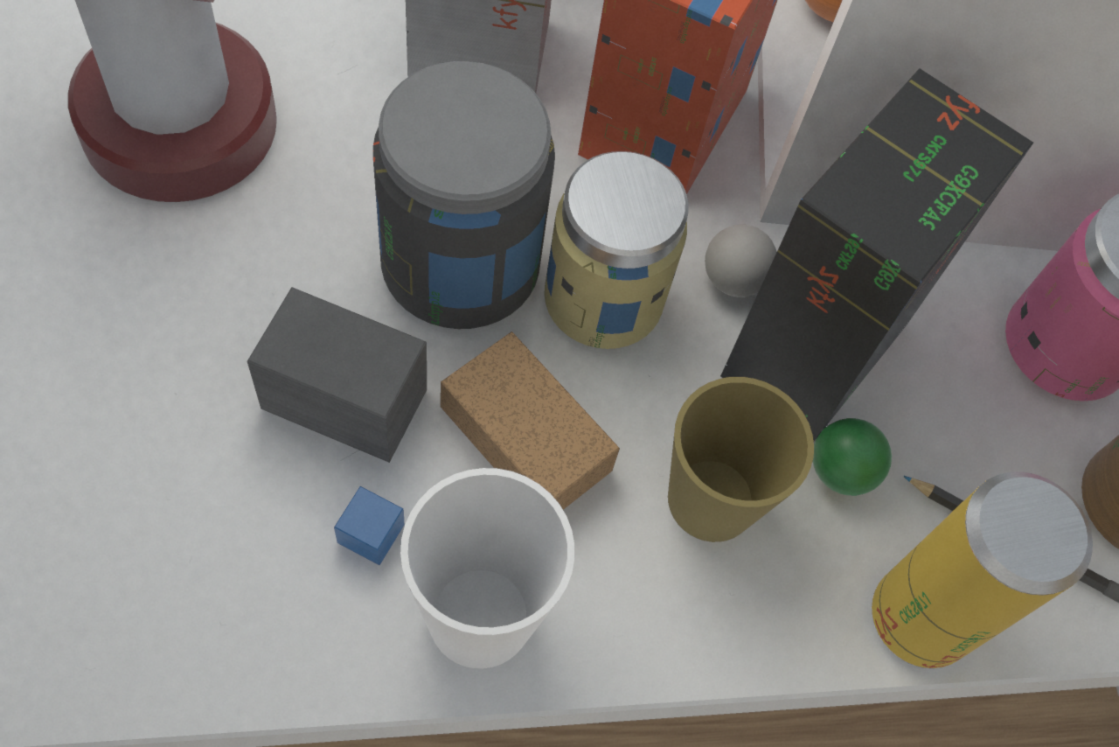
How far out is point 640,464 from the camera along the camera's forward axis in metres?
0.657

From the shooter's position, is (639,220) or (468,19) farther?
(468,19)

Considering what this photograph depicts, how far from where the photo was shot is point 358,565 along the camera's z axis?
62.0cm

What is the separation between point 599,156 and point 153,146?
24.4 cm

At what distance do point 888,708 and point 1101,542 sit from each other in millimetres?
609

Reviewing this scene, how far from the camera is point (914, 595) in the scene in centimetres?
57.3

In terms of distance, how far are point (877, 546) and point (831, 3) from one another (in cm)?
32.9

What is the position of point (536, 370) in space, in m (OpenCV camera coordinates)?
(-0.012, -0.002, 0.641)

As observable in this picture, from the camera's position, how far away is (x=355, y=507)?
1.993ft

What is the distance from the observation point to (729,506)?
57.2 centimetres

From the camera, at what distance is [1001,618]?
1.764 ft

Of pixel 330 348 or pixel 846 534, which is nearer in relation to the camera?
pixel 330 348

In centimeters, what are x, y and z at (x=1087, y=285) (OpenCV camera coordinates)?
(26.1, -4.3, 62.2)

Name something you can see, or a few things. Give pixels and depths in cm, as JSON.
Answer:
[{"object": "jar", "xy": [615, 248], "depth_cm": 59.9}, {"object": "can", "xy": [983, 569], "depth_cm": 51.1}]

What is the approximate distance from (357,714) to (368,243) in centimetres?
25.8

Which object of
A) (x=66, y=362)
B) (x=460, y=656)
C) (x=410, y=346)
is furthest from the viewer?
(x=66, y=362)

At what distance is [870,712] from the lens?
3.995 feet

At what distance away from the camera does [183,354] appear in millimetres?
662
